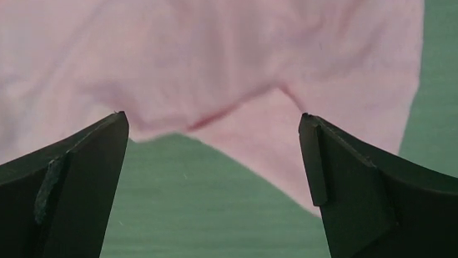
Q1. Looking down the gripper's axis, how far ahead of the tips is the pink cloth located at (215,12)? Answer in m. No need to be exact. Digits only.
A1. 0.15

